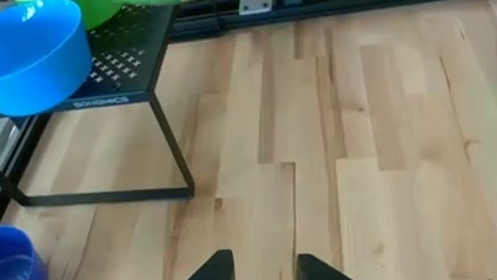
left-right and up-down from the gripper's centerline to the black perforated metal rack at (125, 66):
left 106mm, up 47mm
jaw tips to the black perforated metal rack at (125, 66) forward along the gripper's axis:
272mm
